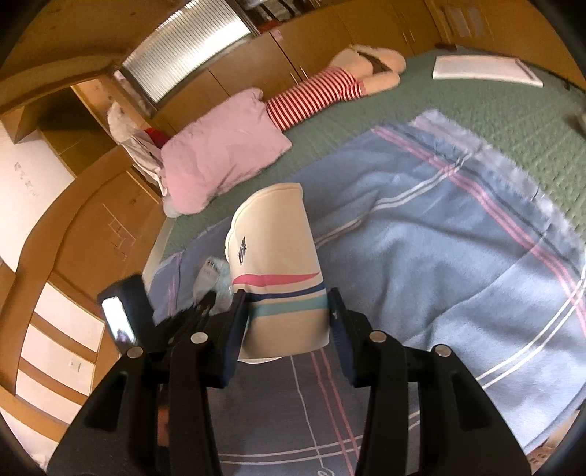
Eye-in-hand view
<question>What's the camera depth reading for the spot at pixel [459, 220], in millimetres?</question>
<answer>251 mm</answer>
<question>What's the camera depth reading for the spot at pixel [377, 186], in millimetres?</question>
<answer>378 mm</answer>
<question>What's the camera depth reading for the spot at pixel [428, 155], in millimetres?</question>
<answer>356 mm</answer>
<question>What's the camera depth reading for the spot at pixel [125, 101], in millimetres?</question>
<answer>840 mm</answer>
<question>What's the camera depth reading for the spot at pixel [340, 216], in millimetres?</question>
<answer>381 mm</answer>
